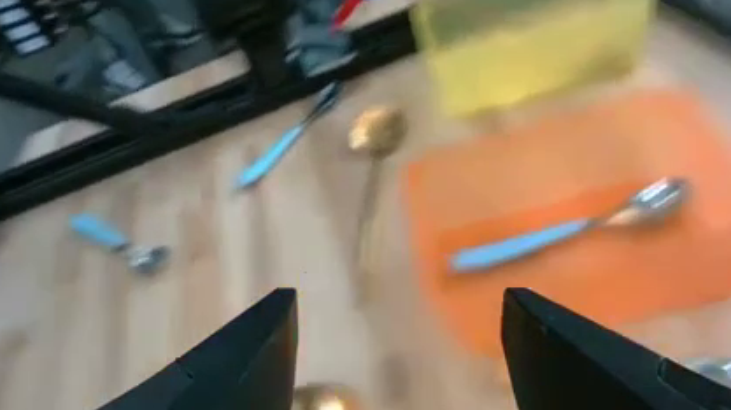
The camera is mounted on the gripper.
[INFO] estimated depth of the spot at x=21, y=235: 0.589 metres
[INFO] estimated depth of the spot at x=309, y=289: 0.417 metres
[INFO] estimated depth of the spot at x=198, y=289: 0.452 metres
[INFO] estimated depth of the spot at x=644, y=272: 0.299 metres
